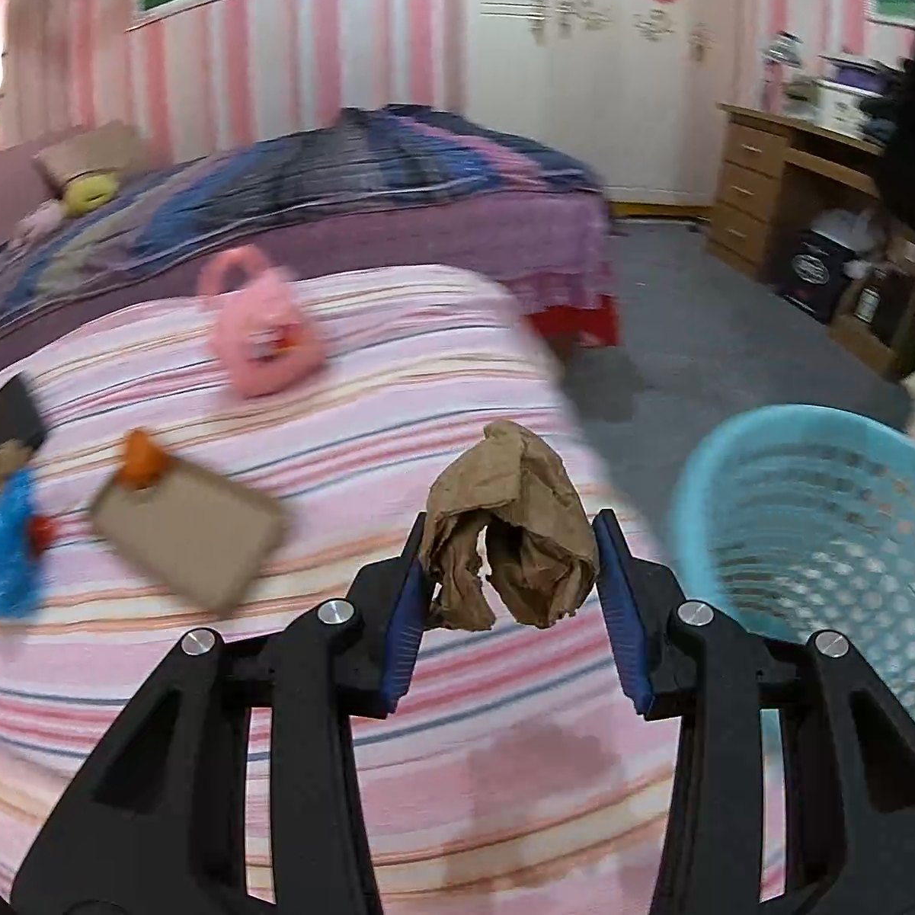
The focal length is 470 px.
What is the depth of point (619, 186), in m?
2.288
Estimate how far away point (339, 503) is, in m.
0.223
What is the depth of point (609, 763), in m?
0.130
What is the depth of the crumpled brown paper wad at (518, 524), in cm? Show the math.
True span ≈ 3.6 cm
Edge pixels: (424, 528), (589, 522)
Span in the image = √((589 - 424)² + (528 - 522)²) = 165 px
Depth = focal length × true span / span in the image = 470 × 3.6 / 165 = 10.3 cm
